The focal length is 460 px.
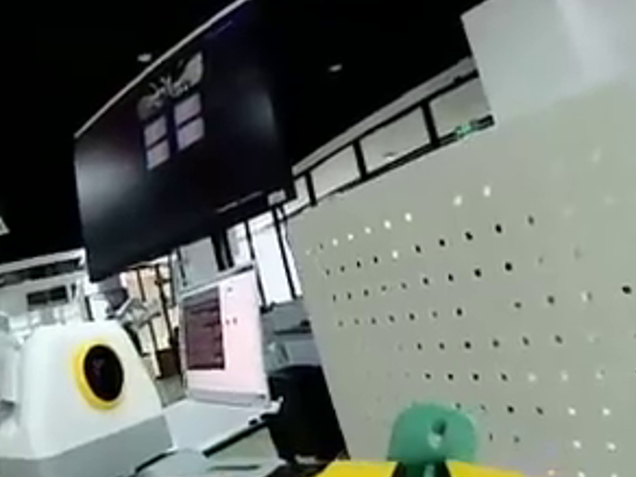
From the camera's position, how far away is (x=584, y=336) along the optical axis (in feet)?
0.781

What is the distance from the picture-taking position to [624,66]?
211.3 cm

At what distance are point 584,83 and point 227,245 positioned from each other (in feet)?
7.661

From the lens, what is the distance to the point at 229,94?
69.3cm

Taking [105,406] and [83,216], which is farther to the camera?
[83,216]

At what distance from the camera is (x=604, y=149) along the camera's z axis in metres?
0.213

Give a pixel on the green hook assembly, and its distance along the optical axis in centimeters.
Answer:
(430, 443), 11.0 centimeters

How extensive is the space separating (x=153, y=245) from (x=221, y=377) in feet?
0.914

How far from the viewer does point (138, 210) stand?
33.12 inches

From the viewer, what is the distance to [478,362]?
0.312 meters

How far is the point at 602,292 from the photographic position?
22.6cm

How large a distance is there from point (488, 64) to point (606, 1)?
0.906 meters

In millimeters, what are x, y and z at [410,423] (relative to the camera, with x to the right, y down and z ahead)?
(24, 50, 116)

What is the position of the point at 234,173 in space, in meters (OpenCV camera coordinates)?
(-0.129, -0.098, 0.690)

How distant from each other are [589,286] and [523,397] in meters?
0.099

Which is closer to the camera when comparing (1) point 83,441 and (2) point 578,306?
(1) point 83,441

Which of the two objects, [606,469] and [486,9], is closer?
[606,469]

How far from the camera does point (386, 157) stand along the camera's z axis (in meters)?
4.583
